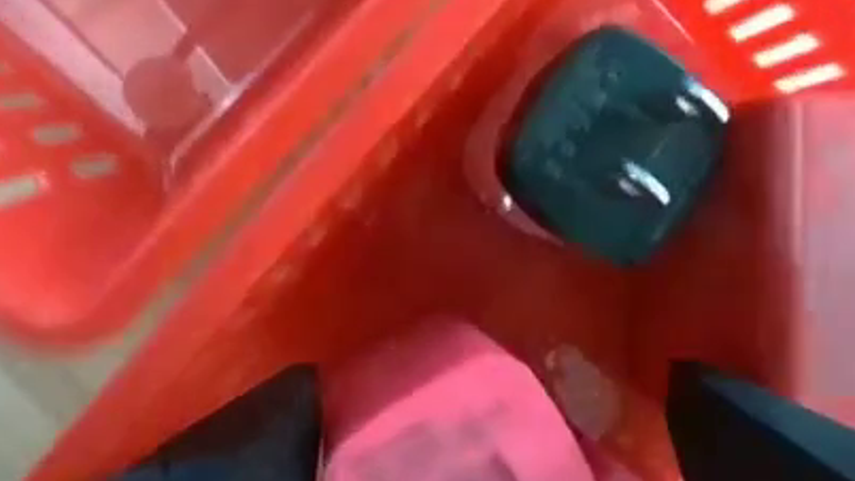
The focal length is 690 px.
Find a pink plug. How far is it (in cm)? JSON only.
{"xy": [462, 471], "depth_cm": 9.0}
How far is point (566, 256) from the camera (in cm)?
13.3
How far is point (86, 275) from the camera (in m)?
0.074
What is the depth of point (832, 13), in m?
0.119
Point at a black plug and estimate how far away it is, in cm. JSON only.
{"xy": [613, 139], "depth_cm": 9.9}
